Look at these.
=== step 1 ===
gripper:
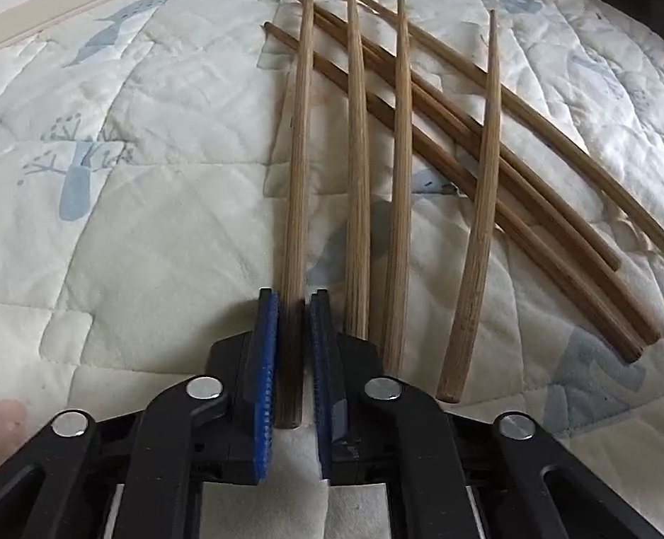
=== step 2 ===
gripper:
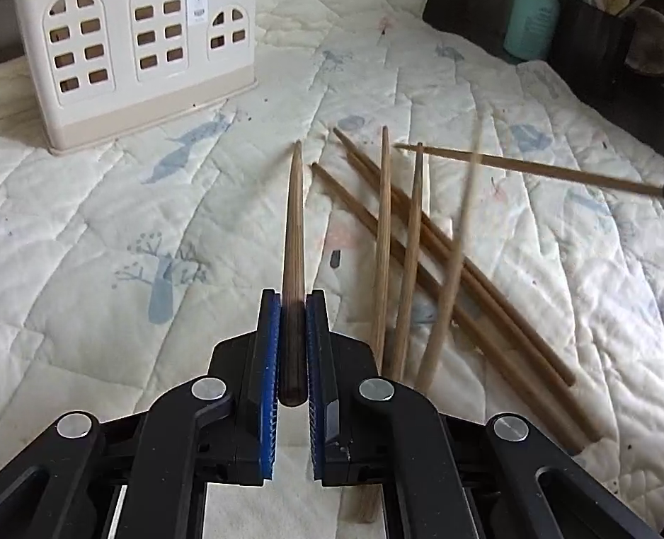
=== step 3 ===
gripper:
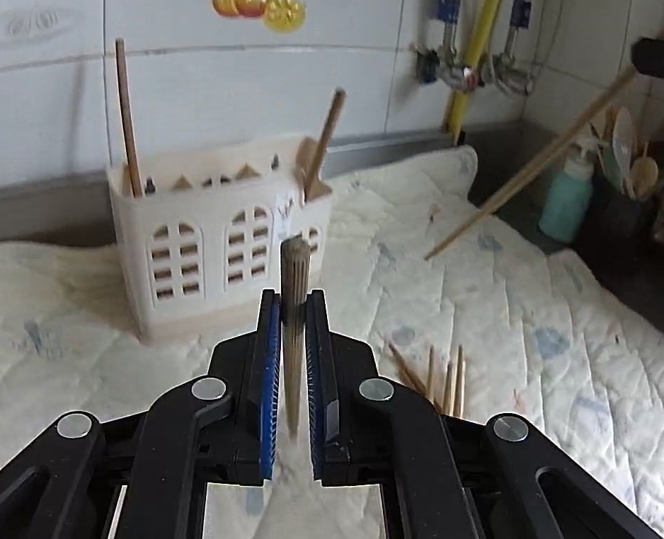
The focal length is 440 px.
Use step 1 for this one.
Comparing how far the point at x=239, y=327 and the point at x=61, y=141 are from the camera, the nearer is the point at x=239, y=327.
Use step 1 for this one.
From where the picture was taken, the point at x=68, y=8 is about 8.1 inches away.
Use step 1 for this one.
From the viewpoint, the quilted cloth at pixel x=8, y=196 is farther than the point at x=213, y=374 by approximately 1.7 inches.
